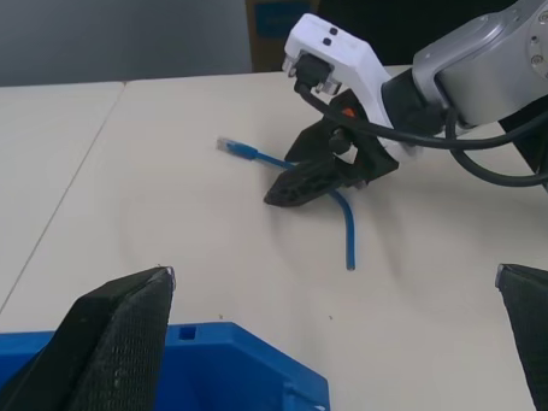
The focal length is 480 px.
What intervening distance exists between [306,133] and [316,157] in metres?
0.03

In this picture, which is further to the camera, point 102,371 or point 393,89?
point 393,89

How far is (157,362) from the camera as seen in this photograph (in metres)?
0.09

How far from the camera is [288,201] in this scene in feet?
1.26

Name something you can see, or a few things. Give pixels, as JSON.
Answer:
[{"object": "cable", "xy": [347, 230]}]

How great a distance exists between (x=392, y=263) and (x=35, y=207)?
31.2cm

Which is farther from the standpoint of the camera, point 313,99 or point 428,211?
point 428,211

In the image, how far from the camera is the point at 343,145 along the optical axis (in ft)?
1.10

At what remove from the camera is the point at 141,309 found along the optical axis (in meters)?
0.08

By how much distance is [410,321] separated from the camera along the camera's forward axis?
0.30 m

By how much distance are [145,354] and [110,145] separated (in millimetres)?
447

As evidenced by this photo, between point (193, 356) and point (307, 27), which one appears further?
point (307, 27)

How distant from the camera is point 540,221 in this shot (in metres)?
0.36

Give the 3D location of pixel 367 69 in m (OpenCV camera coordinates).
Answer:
(0.061, -0.087, 0.308)

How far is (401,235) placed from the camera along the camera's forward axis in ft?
1.19

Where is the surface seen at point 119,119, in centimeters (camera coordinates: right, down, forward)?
(-16.9, -9.4, 53.9)

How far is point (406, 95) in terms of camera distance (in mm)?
310

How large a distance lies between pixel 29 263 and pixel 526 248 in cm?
38.3
